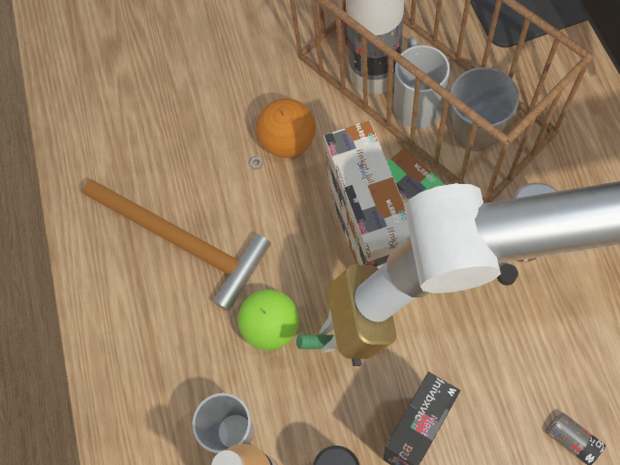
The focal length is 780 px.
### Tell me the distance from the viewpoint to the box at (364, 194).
89.7 centimeters.

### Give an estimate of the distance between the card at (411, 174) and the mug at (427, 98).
11.4 centimeters.

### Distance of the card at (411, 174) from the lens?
111.0 centimeters.

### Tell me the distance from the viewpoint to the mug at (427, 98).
105.7 centimeters.

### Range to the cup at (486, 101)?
110.3 centimeters.

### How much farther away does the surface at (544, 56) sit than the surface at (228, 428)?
16.0 centimeters.

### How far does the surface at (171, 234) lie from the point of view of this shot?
108.0 centimeters.

